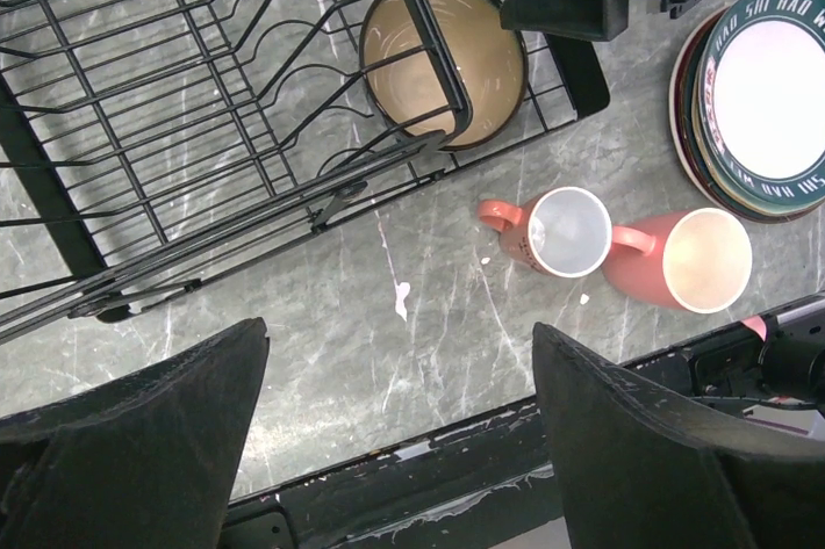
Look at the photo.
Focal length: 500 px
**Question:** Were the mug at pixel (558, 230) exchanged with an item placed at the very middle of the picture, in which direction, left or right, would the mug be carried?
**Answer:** left

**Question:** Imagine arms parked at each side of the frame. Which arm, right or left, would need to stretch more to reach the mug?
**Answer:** left

